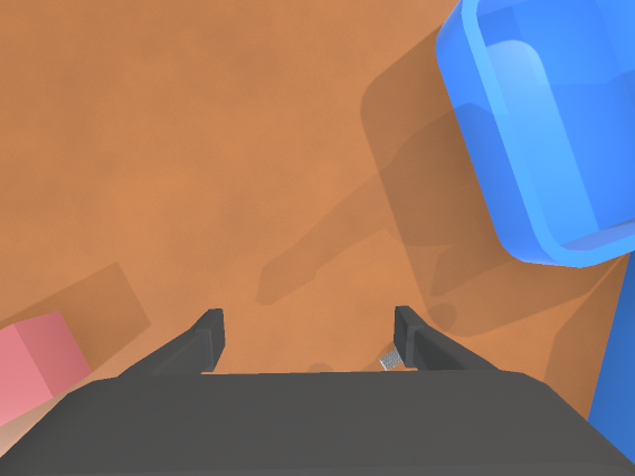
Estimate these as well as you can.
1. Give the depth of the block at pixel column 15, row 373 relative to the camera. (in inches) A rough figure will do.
5 in.
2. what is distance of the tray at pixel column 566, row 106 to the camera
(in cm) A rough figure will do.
18 cm.
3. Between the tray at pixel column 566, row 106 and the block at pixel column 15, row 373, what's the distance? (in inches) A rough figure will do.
12 in.
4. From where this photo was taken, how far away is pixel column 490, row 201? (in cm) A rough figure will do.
17 cm.
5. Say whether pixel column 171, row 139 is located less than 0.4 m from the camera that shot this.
Yes.
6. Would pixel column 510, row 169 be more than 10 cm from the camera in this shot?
Yes.
